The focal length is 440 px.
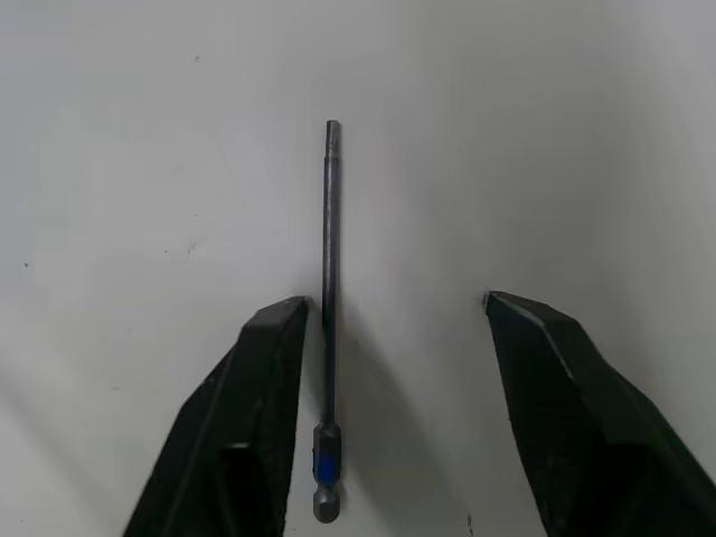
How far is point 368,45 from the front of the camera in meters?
0.10

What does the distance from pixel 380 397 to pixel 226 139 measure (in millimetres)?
70

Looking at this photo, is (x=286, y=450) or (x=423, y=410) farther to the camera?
(x=423, y=410)

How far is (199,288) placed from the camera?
0.348 feet

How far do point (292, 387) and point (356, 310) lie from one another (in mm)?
27

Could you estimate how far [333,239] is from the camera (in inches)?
3.99

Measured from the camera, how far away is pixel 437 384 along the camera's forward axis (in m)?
0.10

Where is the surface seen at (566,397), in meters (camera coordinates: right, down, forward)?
(0.033, 0.020, 0.067)

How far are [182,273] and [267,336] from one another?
0.04m

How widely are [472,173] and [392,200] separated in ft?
0.06

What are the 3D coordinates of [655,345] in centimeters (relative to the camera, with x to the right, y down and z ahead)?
(7.1, 1.8, 10.2)

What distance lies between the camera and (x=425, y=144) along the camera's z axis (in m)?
0.10

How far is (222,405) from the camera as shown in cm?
6.4

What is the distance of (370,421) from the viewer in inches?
4.18

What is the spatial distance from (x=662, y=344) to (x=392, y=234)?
0.224 feet

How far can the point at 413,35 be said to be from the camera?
0.10 meters

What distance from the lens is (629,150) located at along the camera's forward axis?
0.320ft

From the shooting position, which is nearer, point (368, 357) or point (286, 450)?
point (286, 450)

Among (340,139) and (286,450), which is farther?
(340,139)

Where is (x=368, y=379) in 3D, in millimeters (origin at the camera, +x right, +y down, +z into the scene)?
(4, 27, 105)

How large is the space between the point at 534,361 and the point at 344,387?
0.151 ft
